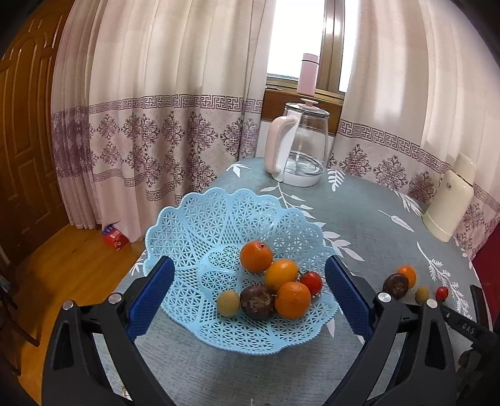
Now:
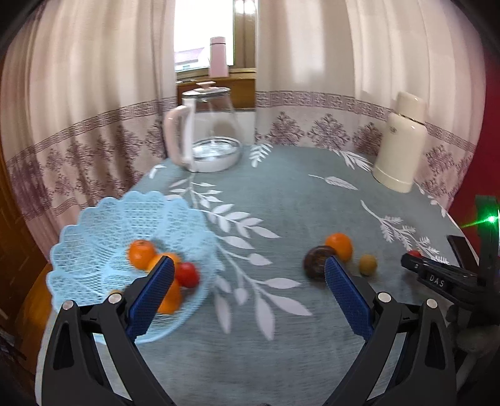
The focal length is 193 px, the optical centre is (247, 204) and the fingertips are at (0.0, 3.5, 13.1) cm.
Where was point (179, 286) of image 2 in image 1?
[307, 293]
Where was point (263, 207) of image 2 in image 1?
[350, 232]
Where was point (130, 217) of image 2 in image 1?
[236, 214]
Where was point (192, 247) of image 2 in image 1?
[306, 258]
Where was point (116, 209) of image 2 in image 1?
[223, 202]
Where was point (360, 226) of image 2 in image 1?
[416, 263]
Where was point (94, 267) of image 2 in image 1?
[189, 259]
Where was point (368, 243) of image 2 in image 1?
[421, 278]
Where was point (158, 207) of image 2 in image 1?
[270, 211]
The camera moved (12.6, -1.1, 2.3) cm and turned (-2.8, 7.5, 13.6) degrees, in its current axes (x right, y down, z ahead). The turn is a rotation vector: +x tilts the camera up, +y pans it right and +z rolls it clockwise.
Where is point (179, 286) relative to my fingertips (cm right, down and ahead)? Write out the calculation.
Same point in image 1: (307, 293)
Lens distortion: too large to triangulate
Depth ≈ 17.3 cm
Right of the camera ≈ -6.9 cm
Down from the camera ≈ 8.2 cm
Offset = (right, down, depth) − fingertips = (-6.9, 8.2, 17.3) − (0.0, 3.5, 13.1) = (-6.9, 4.7, 4.2) cm
Would closing now pinch that exact spot? no
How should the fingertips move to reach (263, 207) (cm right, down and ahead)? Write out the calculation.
Same point in image 1: (350, 232)
Lens distortion: too large to triangulate
Depth ≈ 32.5 cm
Right of the camera = (x − centre x) × depth / focal length = (263 − 247) × 32.5 / 193 = 2.7 cm
Down from the camera = (y − centre y) × depth / focal length = (207 − 204) × 32.5 / 193 = 0.5 cm
Offset = (right, down, depth) − fingertips = (2.7, 0.5, 32.5) − (0.0, 3.5, 13.1) = (2.7, -3.0, 19.4) cm
Would closing now pinch that exact spot? no
